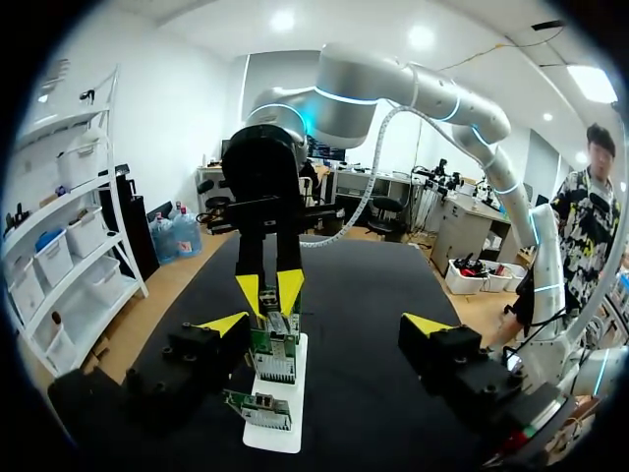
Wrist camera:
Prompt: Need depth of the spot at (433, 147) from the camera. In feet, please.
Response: around 8.5 feet

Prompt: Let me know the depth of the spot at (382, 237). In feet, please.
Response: around 7.9 feet

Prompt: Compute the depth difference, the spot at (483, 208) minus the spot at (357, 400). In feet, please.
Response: around 4.9 feet

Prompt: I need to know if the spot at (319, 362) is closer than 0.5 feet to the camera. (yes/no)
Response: no

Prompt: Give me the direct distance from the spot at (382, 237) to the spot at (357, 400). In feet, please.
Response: around 7.4 feet

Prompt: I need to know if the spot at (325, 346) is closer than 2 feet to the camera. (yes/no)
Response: yes

